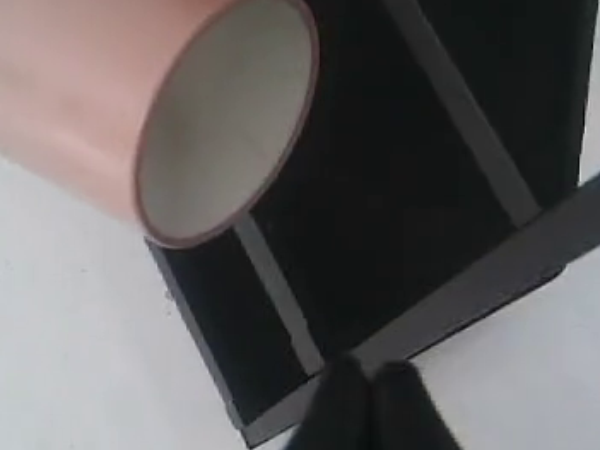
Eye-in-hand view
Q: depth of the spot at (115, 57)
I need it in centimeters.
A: ~21.2 centimeters
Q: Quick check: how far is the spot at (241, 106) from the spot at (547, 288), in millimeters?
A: ~314 millimeters
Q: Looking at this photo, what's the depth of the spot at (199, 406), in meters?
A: ~0.444 meters
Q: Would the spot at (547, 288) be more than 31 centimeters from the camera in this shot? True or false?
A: true
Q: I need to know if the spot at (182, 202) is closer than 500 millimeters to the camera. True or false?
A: true
